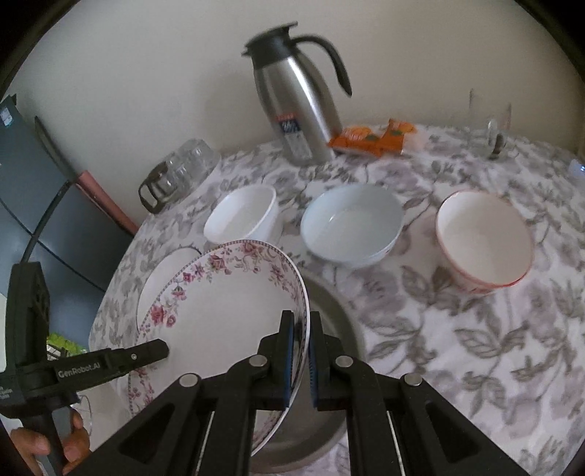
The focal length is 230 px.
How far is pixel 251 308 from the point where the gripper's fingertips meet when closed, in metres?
0.054

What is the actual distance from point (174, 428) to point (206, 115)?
720 mm

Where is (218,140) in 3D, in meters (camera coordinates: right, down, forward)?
(-0.247, -0.368, 0.606)

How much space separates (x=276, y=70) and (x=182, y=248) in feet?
1.157

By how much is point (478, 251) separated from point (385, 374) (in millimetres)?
179

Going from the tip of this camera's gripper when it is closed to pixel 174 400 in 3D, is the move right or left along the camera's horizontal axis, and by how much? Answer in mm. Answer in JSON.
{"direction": "left", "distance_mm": 40}

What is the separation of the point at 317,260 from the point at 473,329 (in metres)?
0.206

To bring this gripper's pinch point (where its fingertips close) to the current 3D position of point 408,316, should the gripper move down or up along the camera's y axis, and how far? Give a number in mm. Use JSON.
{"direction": "down", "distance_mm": 24}

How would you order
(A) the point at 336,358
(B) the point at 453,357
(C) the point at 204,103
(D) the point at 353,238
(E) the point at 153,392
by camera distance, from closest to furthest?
(A) the point at 336,358 < (E) the point at 153,392 < (B) the point at 453,357 < (D) the point at 353,238 < (C) the point at 204,103

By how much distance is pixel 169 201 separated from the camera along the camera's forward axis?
22.51 inches

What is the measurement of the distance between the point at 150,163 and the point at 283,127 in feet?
2.474

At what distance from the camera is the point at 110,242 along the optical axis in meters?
1.106

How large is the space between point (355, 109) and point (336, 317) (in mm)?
468

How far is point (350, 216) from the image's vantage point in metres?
0.274

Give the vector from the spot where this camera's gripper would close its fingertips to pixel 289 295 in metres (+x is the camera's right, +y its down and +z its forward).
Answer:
(-0.006, -0.011, 0.021)

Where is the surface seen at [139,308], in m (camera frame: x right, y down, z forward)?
(-0.298, 0.095, 0.341)

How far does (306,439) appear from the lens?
16.5 centimetres

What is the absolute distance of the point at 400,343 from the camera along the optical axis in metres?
0.195

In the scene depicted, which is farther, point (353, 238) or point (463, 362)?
point (353, 238)

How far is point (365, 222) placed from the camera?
10.42 inches

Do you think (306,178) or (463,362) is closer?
(463,362)

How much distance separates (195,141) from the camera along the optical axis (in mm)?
558

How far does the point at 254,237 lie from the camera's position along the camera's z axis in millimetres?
278

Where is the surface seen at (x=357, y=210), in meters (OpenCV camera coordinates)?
(0.075, -0.059, 0.271)

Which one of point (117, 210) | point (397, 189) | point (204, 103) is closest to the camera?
point (397, 189)

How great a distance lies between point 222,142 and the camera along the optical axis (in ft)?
2.003

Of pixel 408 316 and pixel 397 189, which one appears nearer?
pixel 408 316
